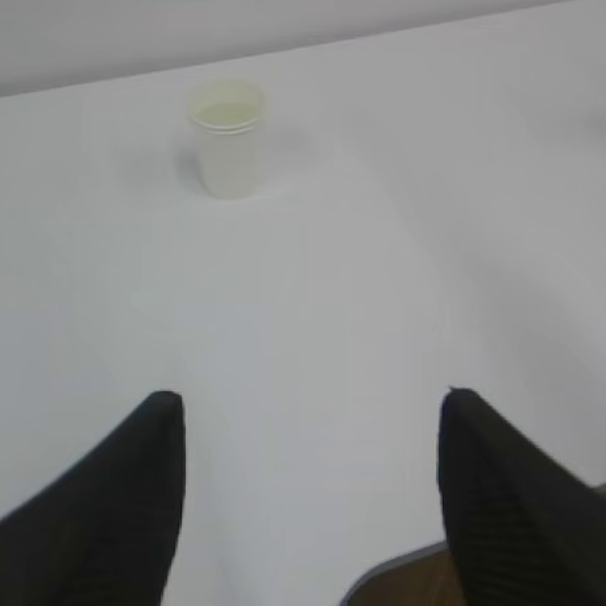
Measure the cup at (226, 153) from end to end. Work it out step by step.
Physical span: about 9.9 cm
Edges: (226, 81), (226, 199)
Span in the image = 199 - 81 = 118 px
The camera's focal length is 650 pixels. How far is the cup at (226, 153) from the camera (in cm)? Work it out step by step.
Depth = focal length * physical span / span in the image = 650 * 9.9 / 118 = 54.5 cm
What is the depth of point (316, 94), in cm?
68.5
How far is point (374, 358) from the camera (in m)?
0.452
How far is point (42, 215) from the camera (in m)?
0.558
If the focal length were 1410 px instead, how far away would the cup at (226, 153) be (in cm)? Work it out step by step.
Depth = focal length * physical span / span in the image = 1410 * 9.9 / 118 = 118.3 cm
